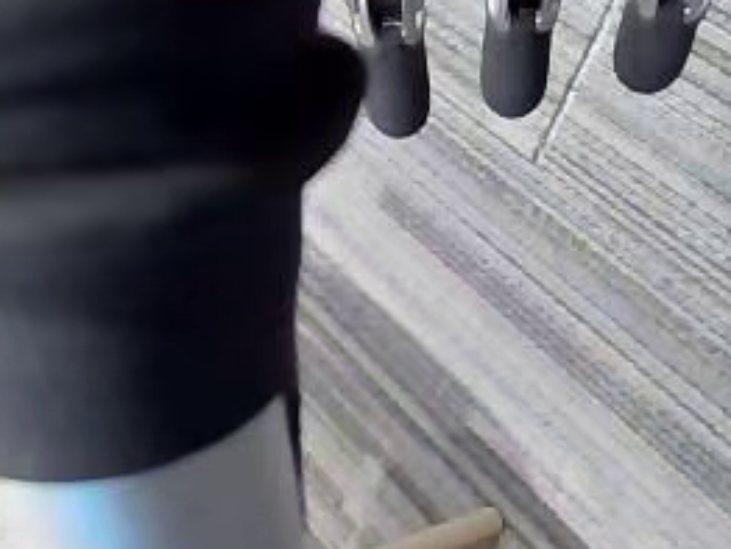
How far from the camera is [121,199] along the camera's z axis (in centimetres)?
5.5

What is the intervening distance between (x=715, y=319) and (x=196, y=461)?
1.761ft

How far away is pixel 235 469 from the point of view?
6.8 centimetres

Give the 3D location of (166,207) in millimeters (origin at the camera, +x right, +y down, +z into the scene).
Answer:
(-12, -4, 55)

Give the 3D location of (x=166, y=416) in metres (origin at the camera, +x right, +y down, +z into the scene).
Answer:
(-0.014, 0.010, 0.063)

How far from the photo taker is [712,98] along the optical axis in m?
0.531

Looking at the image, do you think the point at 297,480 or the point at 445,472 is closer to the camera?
the point at 297,480

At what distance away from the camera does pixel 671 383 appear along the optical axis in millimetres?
570

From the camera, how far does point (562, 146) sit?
0.623 m

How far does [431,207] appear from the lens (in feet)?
2.384

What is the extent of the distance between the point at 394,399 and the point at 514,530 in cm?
16.5

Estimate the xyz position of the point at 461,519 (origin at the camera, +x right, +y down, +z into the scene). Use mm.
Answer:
(81, 204, 699)

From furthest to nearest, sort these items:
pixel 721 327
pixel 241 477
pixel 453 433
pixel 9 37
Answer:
pixel 453 433, pixel 721 327, pixel 241 477, pixel 9 37

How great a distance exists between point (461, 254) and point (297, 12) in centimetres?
65.5

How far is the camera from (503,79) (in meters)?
0.184

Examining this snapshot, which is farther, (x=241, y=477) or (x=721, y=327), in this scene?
(x=721, y=327)

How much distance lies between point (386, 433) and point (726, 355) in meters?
0.350

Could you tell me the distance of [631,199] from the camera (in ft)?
1.912

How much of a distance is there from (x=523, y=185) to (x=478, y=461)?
0.784 ft

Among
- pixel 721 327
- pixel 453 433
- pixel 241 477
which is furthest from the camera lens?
pixel 453 433

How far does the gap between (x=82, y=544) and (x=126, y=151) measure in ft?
0.104

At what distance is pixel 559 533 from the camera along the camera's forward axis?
65.2 centimetres

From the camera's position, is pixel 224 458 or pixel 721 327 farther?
pixel 721 327
